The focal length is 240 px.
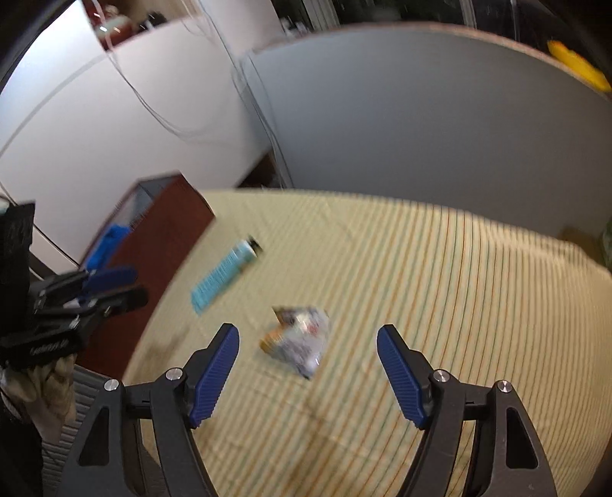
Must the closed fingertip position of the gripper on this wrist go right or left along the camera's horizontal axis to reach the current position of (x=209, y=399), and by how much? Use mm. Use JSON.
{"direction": "left", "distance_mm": 36}

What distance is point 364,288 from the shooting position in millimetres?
219

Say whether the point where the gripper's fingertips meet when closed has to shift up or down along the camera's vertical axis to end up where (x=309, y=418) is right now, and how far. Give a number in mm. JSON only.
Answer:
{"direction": "down", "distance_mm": 93}

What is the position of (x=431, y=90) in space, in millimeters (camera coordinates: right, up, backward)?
(268, 374, -351)

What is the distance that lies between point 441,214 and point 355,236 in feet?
0.354

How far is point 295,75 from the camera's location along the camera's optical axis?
45.2 cm

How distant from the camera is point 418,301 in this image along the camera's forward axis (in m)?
0.197

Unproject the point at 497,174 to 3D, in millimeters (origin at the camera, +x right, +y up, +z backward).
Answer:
(483, 228, -418)

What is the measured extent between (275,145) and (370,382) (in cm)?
72.3

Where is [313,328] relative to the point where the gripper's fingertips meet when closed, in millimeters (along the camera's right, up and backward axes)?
(5, -18, -68)

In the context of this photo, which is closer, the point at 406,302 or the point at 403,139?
the point at 406,302

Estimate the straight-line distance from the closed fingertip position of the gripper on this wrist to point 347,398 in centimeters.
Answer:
8.9

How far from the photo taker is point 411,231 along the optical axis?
23.8 centimetres

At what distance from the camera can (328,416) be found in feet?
0.541

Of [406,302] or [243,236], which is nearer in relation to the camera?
[406,302]

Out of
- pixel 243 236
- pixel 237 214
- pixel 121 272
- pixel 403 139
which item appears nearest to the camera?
pixel 121 272

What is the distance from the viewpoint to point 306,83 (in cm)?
46.3

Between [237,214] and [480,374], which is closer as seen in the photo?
[480,374]

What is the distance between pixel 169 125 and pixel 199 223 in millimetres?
284

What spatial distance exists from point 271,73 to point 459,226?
58.2 centimetres

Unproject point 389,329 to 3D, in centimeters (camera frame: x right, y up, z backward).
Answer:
(4.0, -3.1, -10.6)

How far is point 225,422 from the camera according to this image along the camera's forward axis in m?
0.180

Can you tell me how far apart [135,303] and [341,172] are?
0.667m

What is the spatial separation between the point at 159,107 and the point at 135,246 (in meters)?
0.339

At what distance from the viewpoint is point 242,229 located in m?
0.315

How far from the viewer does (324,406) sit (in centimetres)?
17.1

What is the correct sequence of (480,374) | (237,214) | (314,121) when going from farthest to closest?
(314,121) → (237,214) → (480,374)
